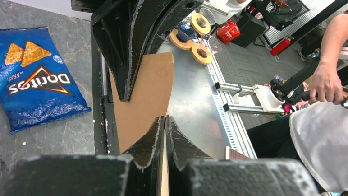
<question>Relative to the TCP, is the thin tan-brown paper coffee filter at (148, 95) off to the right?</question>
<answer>no</answer>
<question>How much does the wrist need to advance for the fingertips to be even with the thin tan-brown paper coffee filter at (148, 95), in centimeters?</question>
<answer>roughly 3.0 centimeters</answer>
